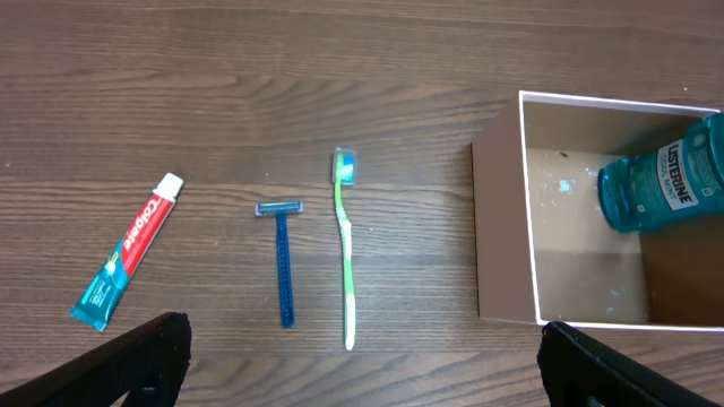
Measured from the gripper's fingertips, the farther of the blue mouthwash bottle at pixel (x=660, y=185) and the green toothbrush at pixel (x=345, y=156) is the blue mouthwash bottle.
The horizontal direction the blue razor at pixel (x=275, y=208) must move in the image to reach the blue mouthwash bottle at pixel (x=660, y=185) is right.
